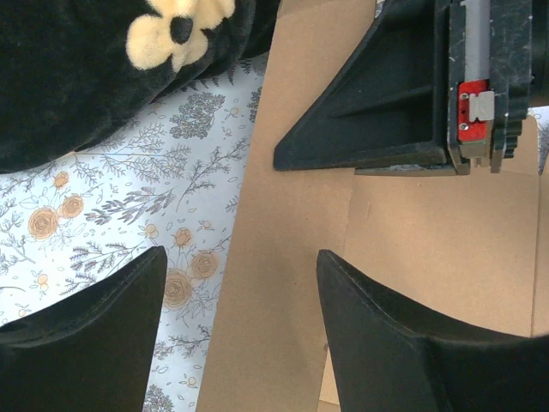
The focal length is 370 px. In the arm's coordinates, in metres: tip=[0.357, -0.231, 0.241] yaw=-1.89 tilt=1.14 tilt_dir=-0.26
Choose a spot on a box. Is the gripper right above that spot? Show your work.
Box: at (485, 242)
Going straight down, the gripper lands at: (254, 266)
Gap right in the image ≈ 0.200 m
Gap up in the image ≈ 0.041 m
Image right, in the arm's axes = (cos(yaw), sin(yaw)) = (cos(-1.89), sin(-1.89)) = (-0.314, -0.949)
Image up, in the arm's axes = (-sin(yaw), cos(yaw)) = (0.949, -0.314)
Move = gap right × image right + gap up × image up = 0.200 × (-0.314, -0.949) + 0.041 × (0.949, -0.314) = (-0.024, -0.203) m
Target = tip + move = (0.357, -0.231) + (-0.024, -0.203) = (0.333, -0.434) m
Length of the move = √((-0.024)² + (-0.203)²) = 0.204 m
Lined up (within 0.02 m)? 0.204 ≥ 0.02, so no
